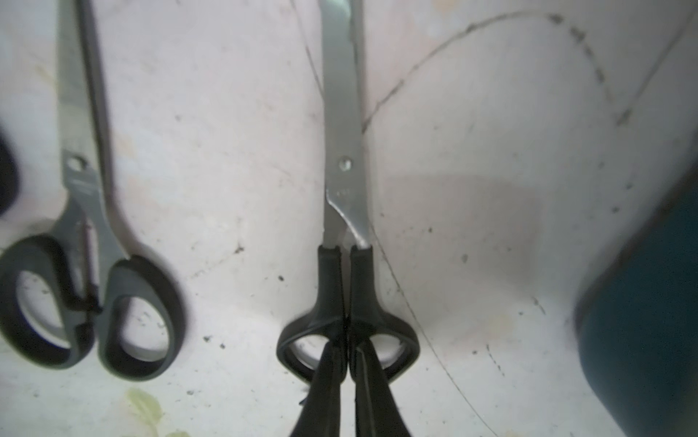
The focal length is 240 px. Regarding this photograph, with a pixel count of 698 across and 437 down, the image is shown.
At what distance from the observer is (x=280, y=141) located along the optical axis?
0.220ft

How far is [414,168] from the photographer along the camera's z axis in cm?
7.0

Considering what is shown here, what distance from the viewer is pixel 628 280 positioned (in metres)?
0.075

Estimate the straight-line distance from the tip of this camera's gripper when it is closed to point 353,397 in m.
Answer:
0.031

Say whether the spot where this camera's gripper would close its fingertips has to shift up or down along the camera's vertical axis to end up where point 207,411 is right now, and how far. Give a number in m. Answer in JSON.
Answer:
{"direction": "down", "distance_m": 0.035}

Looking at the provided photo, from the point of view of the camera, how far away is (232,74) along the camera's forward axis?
6.1cm

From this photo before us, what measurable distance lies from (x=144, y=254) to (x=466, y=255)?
0.107 metres

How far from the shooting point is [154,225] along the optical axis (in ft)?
0.253

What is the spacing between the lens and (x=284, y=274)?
0.277 ft

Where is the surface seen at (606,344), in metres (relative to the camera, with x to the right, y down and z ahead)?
(0.083, 0.038, 0.077)

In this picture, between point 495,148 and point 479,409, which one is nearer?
point 495,148

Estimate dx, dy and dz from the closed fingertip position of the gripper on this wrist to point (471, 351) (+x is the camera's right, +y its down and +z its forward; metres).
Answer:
(0.051, 0.001, 0.005)

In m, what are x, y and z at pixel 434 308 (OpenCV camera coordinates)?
(0.033, 0.033, 0.091)

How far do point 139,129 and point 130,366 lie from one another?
3.44 inches

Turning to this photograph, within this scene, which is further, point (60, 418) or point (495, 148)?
point (60, 418)

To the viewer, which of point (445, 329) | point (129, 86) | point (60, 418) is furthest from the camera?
point (60, 418)

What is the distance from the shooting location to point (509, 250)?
3.20 inches

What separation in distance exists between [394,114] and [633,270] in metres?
0.086

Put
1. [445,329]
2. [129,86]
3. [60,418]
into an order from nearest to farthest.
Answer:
[129,86] < [445,329] < [60,418]

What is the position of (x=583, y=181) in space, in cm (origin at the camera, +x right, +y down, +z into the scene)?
(7.0, -0.9, 7.2)

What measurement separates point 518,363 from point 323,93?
0.407ft

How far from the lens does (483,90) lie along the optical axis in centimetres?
6.3

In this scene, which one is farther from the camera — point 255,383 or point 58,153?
point 255,383

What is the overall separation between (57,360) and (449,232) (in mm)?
147

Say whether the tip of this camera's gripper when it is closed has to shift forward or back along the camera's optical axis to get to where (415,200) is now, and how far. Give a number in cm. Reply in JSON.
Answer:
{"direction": "back", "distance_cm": 2.1}

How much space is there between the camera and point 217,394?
109 mm

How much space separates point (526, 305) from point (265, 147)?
0.342ft
